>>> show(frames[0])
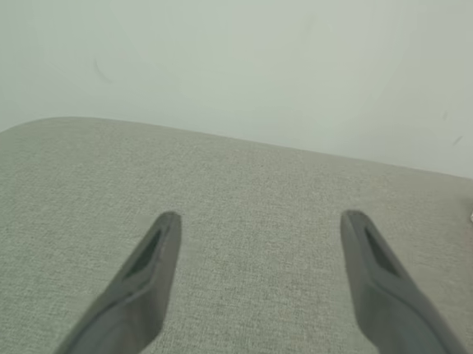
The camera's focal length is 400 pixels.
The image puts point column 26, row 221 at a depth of 0.292 meters.
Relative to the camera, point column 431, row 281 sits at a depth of 0.268 meters.
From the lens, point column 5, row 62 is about 0.652 meters away.
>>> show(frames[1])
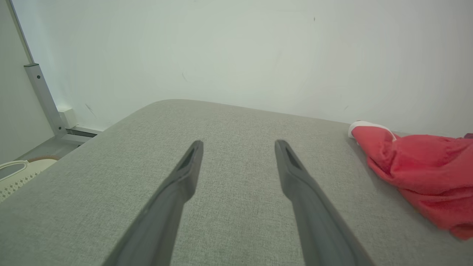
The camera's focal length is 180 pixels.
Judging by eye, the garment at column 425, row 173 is 0.225 meters from the camera.
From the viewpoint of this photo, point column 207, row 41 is 0.569 meters away.
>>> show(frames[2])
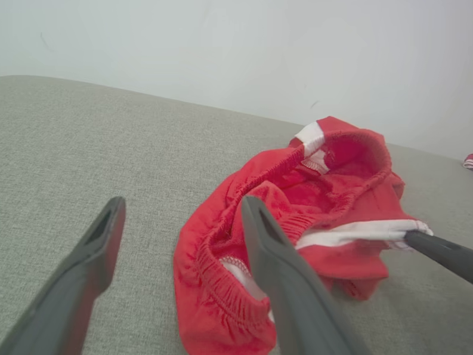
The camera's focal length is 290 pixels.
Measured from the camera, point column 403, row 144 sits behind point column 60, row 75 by 0.189 meters.
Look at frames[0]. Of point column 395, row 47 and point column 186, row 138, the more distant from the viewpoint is point column 395, row 47.
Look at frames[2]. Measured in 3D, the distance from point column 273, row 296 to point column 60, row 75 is 0.663 meters.
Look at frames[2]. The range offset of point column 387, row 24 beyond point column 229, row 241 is 0.422 meters.
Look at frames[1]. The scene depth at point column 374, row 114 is 0.601 meters.
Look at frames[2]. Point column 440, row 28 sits 0.629 meters from the camera.
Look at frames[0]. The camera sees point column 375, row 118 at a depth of 0.618 meters.
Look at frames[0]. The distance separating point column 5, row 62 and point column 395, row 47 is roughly 0.597 meters.
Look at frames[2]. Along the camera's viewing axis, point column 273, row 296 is 0.080 meters out.
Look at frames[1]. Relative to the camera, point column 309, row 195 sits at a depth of 0.071 meters.
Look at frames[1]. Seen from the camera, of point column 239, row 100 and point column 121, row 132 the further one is point column 239, row 100.
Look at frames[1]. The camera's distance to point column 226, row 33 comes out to 0.550 meters.
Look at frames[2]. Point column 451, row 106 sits 0.715 meters from the camera.
